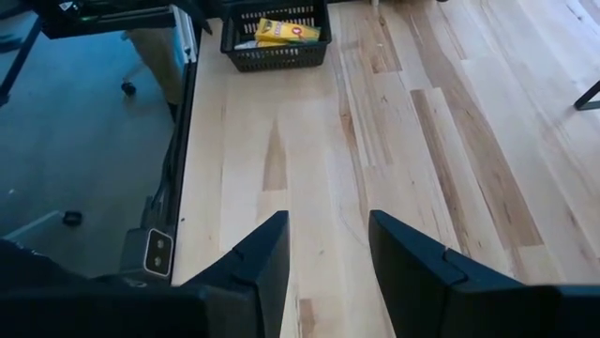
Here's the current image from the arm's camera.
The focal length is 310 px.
TCP correction for the yellow oblong packet located at (276, 31): left: 2 inches, then up: 4 inches
the yellow oblong packet located at (276, 31) forward offset from the jaw tips along the tool axis: 16 inches
